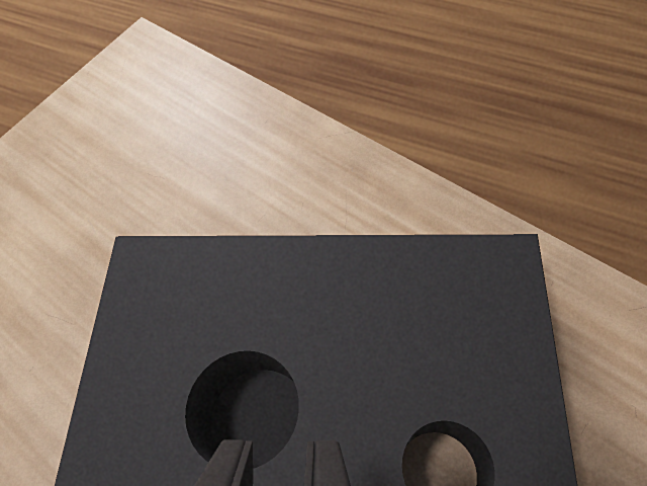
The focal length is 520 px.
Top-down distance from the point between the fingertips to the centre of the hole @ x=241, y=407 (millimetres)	38
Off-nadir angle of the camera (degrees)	27
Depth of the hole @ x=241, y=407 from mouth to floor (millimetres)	34
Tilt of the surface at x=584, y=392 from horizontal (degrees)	0
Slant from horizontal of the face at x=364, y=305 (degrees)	0
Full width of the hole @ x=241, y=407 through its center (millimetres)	44
